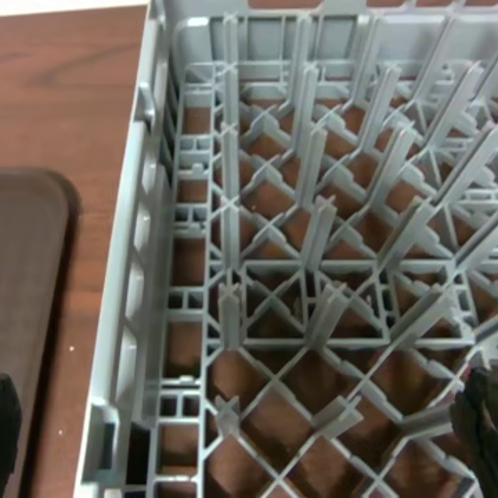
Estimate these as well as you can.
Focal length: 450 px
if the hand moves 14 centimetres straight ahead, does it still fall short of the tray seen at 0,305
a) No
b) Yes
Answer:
b
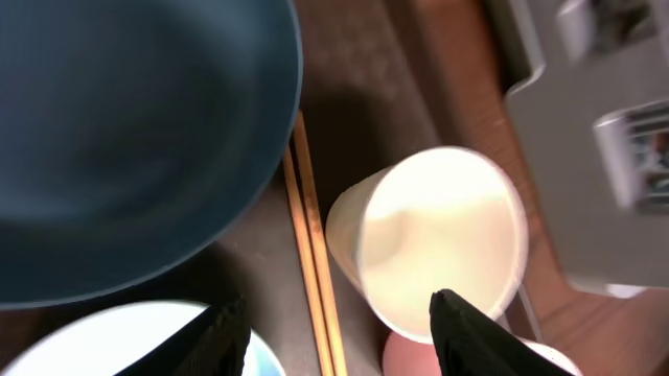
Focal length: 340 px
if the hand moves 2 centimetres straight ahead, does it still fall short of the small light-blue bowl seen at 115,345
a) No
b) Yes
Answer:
b
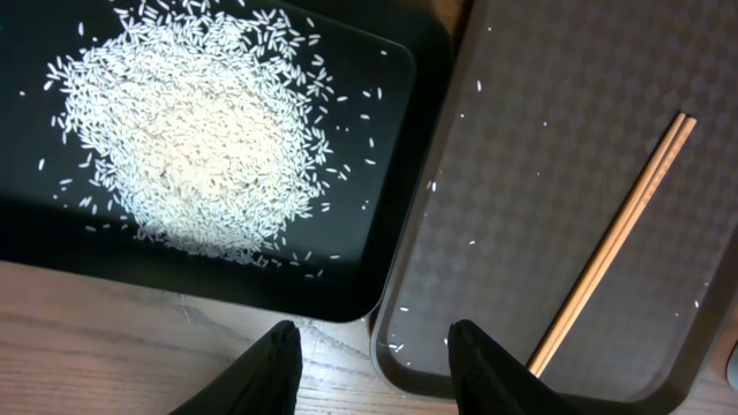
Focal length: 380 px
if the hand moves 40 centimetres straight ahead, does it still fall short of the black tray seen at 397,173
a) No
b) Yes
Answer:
a
